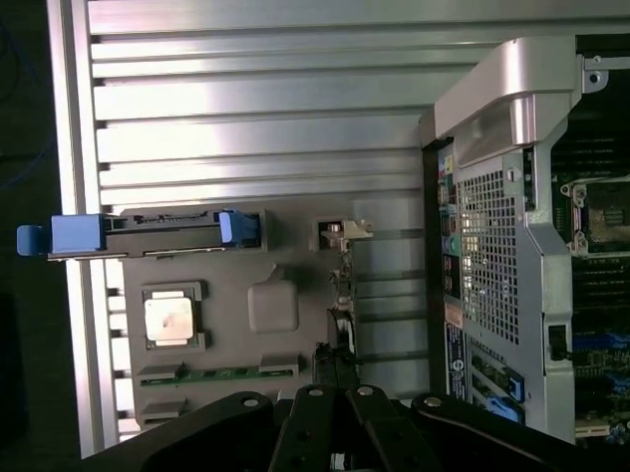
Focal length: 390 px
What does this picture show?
A robot's dark gripper reaches over a grey tray of computer parts on a ridged metal surface, with an open computer case on the right.

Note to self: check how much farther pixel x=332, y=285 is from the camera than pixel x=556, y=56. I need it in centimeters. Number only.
16.5

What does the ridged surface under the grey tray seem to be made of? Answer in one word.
Metal

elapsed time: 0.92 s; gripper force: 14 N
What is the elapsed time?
0.92 s

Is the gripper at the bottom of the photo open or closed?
The gripper looks closed, with its dark fingers close together.

